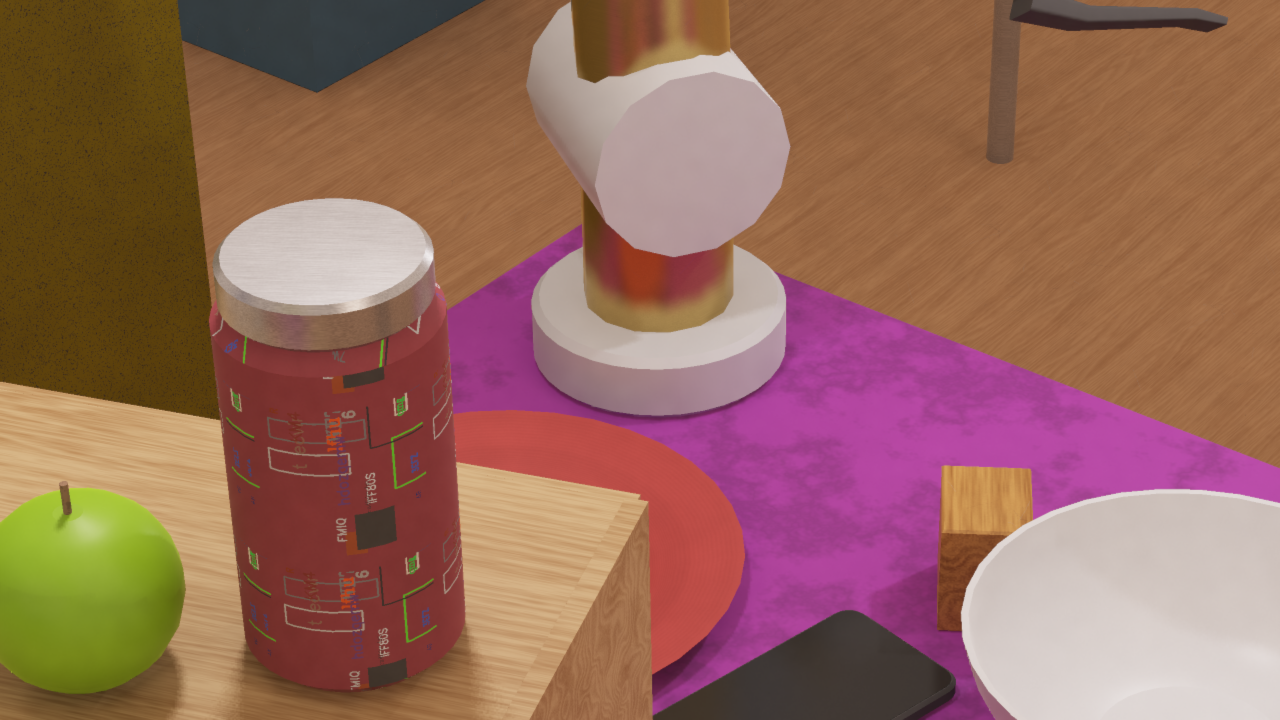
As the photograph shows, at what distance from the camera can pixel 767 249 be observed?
2947mm

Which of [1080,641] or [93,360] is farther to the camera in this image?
[93,360]

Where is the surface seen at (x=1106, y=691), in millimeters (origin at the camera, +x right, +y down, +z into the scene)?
(200, 142, 1295)

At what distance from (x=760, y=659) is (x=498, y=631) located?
0.427 meters

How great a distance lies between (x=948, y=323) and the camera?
282.9 centimetres

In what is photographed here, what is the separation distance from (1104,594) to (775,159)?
269 mm

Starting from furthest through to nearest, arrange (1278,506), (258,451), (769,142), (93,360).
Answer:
(93,360), (769,142), (1278,506), (258,451)

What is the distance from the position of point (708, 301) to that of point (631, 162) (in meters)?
0.109

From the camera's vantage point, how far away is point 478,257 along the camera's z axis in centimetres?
294.4

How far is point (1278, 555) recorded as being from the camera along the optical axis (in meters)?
1.305

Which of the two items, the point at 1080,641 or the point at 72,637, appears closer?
the point at 72,637

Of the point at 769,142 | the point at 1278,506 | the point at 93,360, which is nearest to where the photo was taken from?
the point at 1278,506

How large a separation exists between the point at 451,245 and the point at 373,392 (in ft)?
7.067

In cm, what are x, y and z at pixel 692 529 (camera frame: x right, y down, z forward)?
(2.4, 7.8, 138.7)

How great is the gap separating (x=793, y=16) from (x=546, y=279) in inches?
74.08

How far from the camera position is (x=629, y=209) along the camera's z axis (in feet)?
4.657

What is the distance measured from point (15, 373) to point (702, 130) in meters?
0.601

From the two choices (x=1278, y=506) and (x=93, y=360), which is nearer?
(x=1278, y=506)

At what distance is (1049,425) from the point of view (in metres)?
1.473

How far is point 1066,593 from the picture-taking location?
1306mm

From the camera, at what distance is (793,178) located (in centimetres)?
306.3

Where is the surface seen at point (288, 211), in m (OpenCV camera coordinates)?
(-0.098, -0.042, 0.844)

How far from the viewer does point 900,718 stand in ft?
4.199
